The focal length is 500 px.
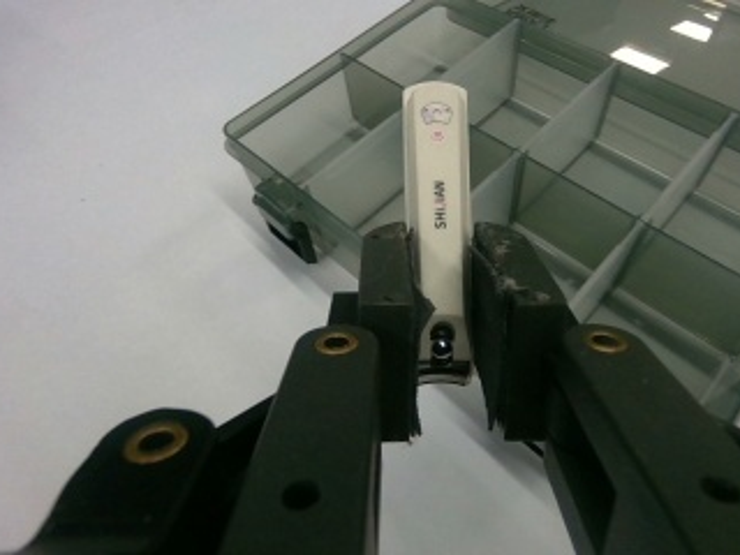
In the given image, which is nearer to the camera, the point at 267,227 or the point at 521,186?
the point at 521,186

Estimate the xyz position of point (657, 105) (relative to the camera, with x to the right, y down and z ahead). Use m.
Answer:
(0.111, -0.067, 0.186)

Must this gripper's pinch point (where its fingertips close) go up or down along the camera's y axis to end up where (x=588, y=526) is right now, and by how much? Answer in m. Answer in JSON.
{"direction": "down", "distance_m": 0.026}

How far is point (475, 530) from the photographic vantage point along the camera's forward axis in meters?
0.15

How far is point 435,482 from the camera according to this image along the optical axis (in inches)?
6.27

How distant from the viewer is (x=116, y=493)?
54 millimetres

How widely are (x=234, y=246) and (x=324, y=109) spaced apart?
7.4 cm

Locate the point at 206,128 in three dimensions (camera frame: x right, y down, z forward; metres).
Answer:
(-0.084, -0.078, 0.267)

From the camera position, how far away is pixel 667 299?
0.17 meters

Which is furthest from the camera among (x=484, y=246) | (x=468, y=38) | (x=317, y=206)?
(x=468, y=38)

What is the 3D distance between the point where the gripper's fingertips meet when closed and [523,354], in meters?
0.04

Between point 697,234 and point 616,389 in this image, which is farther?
point 697,234

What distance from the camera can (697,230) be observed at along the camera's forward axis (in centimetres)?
19.4

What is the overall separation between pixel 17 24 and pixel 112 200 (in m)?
0.20

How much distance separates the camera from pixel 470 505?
15.4 cm

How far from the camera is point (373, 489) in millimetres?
53

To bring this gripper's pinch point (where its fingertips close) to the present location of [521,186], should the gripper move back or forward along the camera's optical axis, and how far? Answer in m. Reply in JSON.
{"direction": "forward", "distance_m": 0.076}

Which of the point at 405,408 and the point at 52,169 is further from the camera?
the point at 52,169

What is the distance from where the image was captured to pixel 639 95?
191 mm

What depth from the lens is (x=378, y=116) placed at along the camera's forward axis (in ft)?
0.76

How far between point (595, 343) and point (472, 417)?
0.10 m

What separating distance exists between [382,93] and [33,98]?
0.22 metres

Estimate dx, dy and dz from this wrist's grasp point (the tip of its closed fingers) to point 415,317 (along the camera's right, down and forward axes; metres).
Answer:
(-0.009, 0.000, -0.033)

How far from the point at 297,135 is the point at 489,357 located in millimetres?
167

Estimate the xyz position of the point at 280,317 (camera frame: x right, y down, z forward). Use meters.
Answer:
(-0.034, 0.016, 0.200)

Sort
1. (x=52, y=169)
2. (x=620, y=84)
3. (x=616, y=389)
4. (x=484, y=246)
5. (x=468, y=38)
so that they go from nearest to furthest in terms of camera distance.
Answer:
(x=616, y=389) < (x=484, y=246) < (x=620, y=84) < (x=468, y=38) < (x=52, y=169)

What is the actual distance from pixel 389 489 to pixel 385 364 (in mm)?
98
